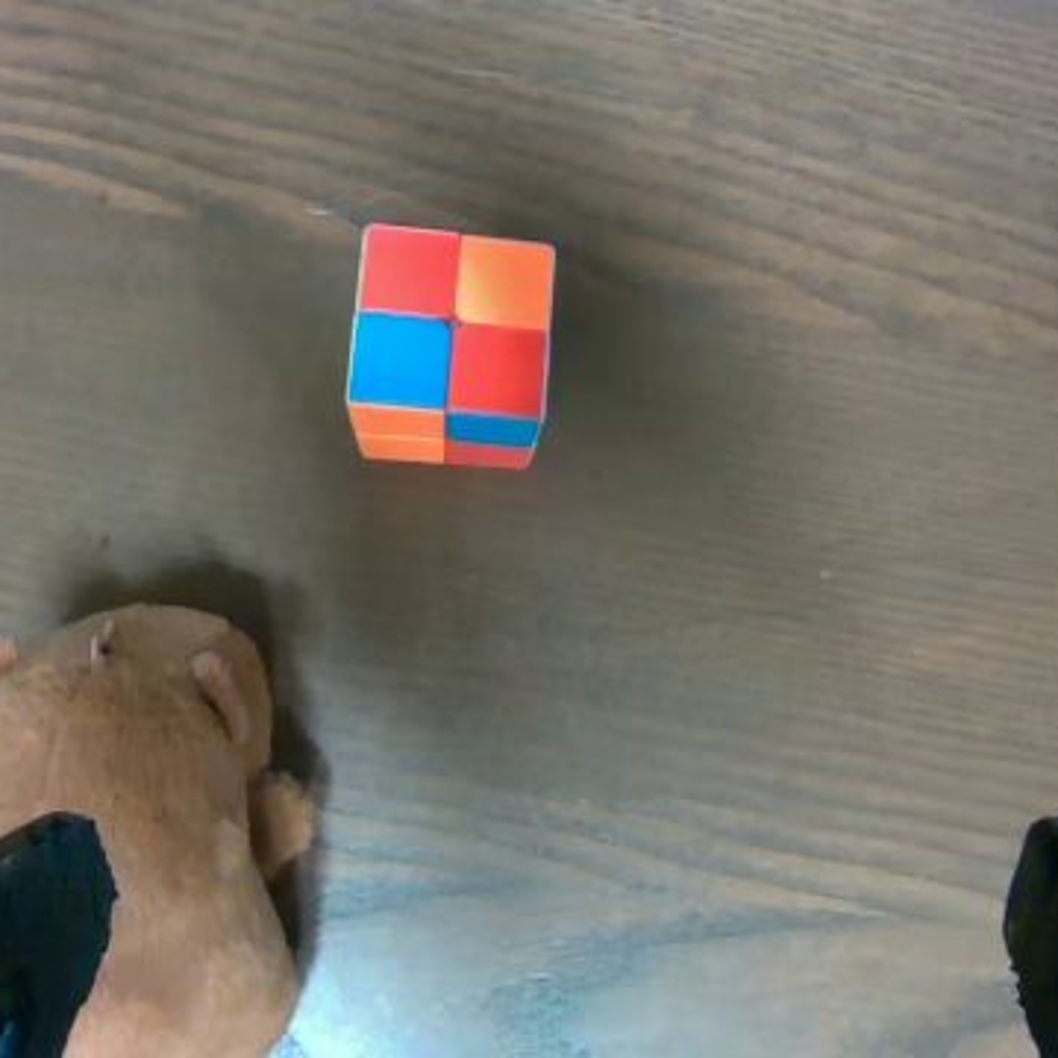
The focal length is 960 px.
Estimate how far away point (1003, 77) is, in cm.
33.8
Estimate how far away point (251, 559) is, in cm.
27.4
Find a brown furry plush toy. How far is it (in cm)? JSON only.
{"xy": [110, 730], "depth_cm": 19.1}
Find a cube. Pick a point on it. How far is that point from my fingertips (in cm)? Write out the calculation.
Where the fingertips would meet: pixel (536, 869), depth ≈ 9.5 cm
Cube: pixel (451, 348), depth ≈ 24.0 cm
Ahead = object depth - fingertip depth = 24.0 - 9.5 = 14.5 cm
Right of the fingertips ≈ -2.3 cm
Down from the fingertips ≈ -8.0 cm
Distance = √(ahead² + right² + down²) = √(14.5² + (-2.3)² + (-8.0)²) = 16.7 cm
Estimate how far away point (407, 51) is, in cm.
31.3
